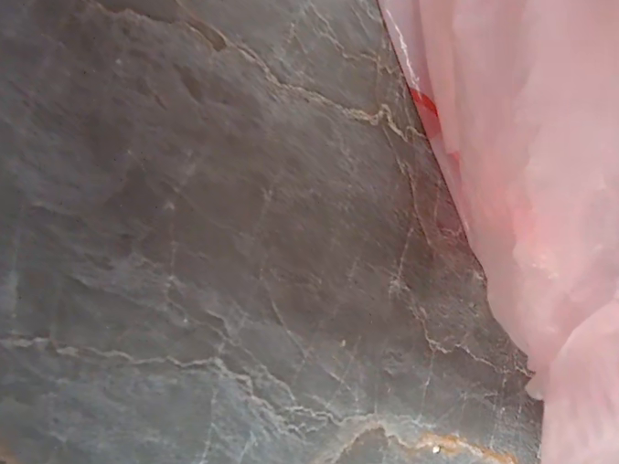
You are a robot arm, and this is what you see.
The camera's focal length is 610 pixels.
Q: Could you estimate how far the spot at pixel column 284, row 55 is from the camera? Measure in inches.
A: I'd say 7.5 inches.
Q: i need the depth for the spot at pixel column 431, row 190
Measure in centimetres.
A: About 21.4 centimetres.
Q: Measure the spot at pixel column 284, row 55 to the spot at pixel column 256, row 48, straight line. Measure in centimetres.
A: 0.9 centimetres
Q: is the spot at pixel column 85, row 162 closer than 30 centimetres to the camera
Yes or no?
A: Yes.
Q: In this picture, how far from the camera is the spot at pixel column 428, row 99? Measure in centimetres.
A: Roughly 21.5 centimetres.
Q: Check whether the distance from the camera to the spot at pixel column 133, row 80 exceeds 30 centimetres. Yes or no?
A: No.
